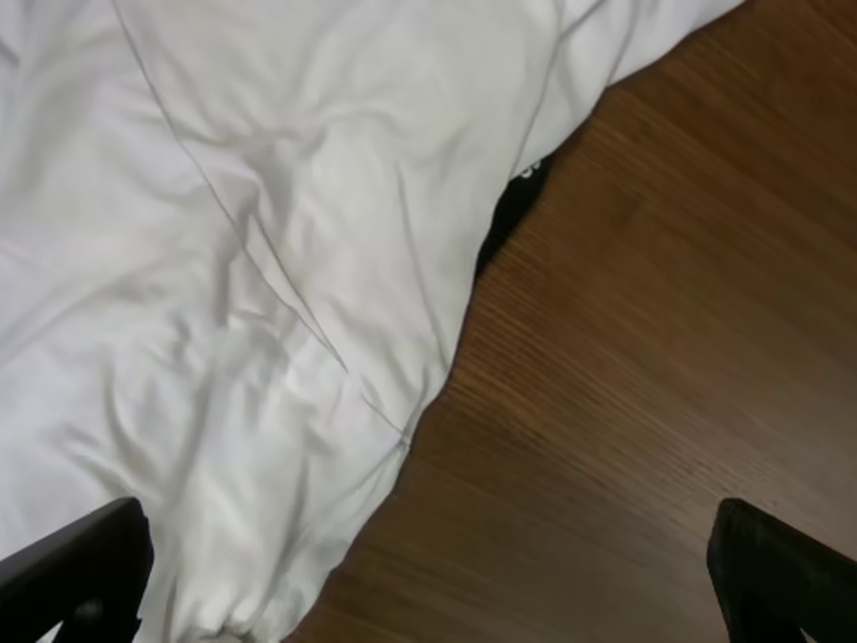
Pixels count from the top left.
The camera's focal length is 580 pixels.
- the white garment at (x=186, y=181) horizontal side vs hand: left
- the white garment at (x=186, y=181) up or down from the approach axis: up
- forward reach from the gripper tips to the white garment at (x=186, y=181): 9 cm
